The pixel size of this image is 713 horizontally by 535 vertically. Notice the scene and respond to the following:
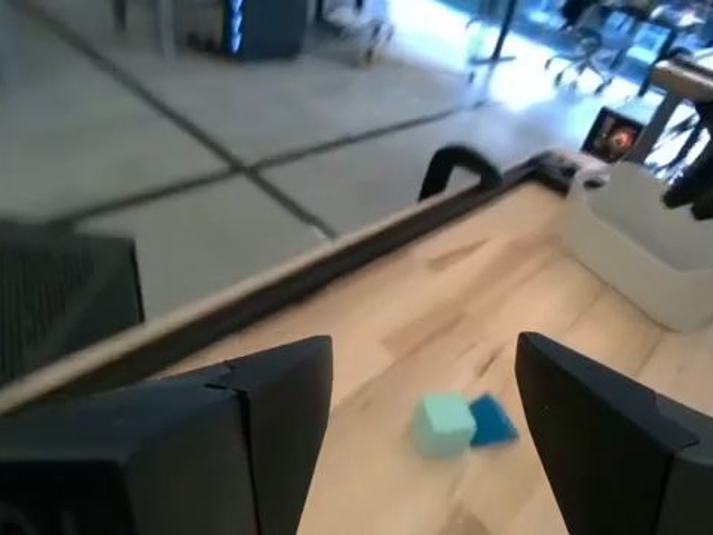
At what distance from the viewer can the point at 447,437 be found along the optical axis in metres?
0.309

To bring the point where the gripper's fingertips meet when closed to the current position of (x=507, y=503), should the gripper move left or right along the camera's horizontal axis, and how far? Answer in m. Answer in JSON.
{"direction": "right", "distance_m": 0.082}

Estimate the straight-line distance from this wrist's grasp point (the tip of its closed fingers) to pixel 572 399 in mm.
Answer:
37

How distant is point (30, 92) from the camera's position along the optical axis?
2.413m

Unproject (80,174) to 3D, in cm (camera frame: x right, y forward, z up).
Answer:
(-109.5, 196.0, 36.9)

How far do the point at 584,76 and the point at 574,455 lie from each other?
15.355 feet

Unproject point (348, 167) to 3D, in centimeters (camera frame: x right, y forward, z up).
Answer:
(-3.7, 239.7, 49.6)

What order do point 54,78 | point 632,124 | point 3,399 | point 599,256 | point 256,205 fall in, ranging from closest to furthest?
point 3,399 < point 599,256 < point 256,205 < point 632,124 < point 54,78

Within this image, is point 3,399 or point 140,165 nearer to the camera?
point 3,399

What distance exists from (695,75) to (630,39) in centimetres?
254.4

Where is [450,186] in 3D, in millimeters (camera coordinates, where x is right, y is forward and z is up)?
(125, 629, 106)

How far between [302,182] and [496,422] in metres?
1.965

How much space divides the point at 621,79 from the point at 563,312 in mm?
4157

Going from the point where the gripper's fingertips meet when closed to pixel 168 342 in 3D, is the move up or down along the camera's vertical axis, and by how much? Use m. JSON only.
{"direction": "down", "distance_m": 0.033}

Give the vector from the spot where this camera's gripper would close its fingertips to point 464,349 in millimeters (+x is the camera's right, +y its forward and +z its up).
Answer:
(76, 292, -49)

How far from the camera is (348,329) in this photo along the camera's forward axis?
39.8 centimetres

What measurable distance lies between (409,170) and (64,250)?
1920mm

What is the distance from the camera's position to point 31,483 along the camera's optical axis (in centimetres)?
3.6

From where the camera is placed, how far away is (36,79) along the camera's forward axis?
2.537 metres

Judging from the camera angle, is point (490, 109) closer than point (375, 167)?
No

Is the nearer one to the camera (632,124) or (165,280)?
(165,280)

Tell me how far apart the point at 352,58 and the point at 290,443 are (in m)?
4.027

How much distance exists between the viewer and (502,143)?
300.1cm

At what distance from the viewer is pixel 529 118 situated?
3.454 meters

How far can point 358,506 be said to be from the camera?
0.286m

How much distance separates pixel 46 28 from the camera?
10.175 ft

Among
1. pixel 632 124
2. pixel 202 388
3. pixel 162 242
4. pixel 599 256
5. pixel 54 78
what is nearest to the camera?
pixel 202 388
